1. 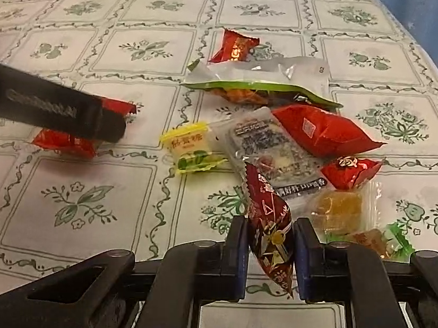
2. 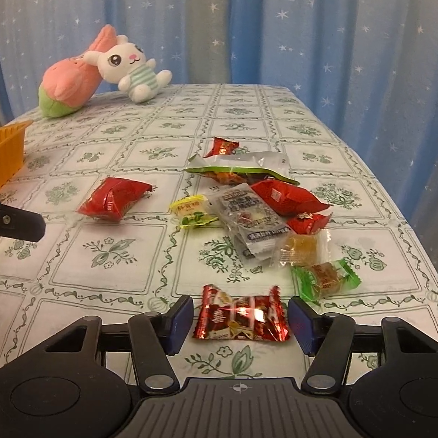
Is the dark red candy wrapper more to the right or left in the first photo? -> Right
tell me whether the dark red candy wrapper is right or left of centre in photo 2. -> Left
